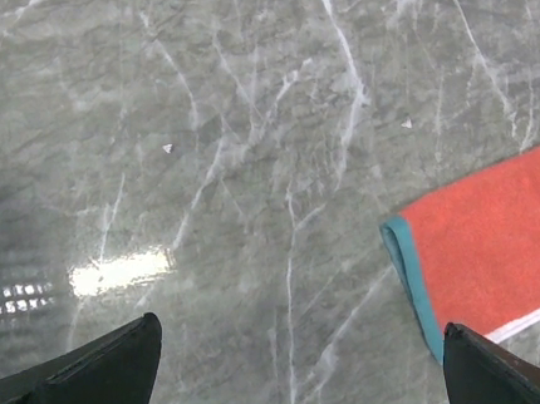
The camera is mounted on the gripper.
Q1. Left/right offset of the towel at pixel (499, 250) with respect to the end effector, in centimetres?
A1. right: 14.4

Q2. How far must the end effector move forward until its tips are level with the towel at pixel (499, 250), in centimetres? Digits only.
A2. 17.9

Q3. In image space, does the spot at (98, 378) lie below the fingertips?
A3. yes

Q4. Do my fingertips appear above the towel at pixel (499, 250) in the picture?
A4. no

